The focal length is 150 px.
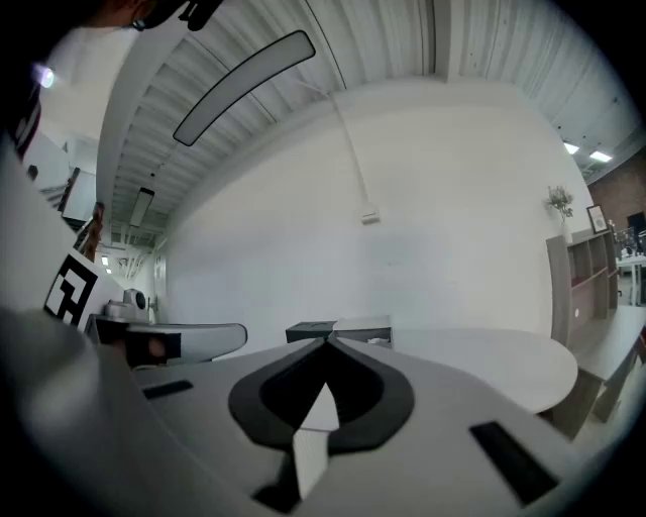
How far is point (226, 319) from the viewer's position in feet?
3.462

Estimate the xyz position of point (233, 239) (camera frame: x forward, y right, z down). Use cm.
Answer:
(109.6, -72.0, -15.6)

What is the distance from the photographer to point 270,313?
898 mm

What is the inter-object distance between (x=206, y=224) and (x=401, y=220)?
67.15 inches

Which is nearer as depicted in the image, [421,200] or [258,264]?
[421,200]

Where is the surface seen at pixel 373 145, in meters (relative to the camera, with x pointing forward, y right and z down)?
(0.753, 0.289, -0.669)

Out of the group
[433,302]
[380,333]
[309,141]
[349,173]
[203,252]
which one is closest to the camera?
[380,333]

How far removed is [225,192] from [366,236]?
1362 mm

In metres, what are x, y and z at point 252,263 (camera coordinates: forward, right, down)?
(0.989, -0.495, 0.024)

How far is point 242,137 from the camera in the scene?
1218 millimetres

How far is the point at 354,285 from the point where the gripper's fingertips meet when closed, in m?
0.641

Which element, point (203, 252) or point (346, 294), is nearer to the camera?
point (346, 294)

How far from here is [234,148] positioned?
4.303 ft

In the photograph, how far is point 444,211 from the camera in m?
0.596

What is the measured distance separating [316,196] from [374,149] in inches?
17.46

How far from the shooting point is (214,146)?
122.9 centimetres

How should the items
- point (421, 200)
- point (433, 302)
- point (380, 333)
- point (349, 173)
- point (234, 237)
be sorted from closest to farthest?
point (380, 333)
point (433, 302)
point (421, 200)
point (349, 173)
point (234, 237)

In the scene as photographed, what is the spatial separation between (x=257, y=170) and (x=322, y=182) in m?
0.649

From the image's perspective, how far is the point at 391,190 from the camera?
0.701 m

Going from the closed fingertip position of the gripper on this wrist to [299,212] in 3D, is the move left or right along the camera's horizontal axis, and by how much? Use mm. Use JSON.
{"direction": "left", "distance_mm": 147}

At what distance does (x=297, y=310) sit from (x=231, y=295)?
1.975ft

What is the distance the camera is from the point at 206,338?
95 millimetres

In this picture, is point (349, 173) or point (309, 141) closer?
point (349, 173)

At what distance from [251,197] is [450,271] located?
4.420 feet

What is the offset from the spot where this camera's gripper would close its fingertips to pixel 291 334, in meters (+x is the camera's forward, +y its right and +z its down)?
(0.567, -0.153, 0.305)

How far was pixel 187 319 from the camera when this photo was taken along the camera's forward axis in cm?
135.6

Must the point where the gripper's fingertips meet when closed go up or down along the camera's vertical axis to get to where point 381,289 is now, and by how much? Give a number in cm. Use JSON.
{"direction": "down", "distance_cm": 8.6}
